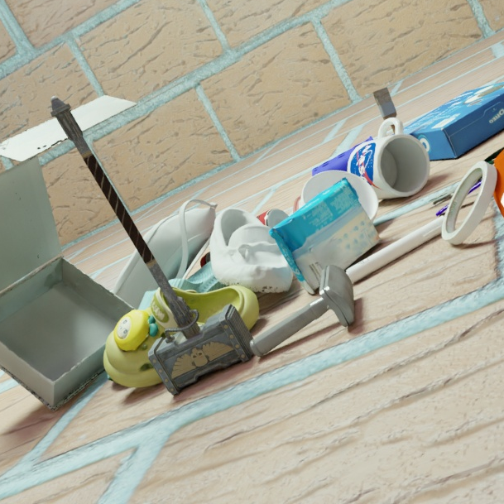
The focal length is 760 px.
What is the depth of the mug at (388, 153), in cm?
113.3
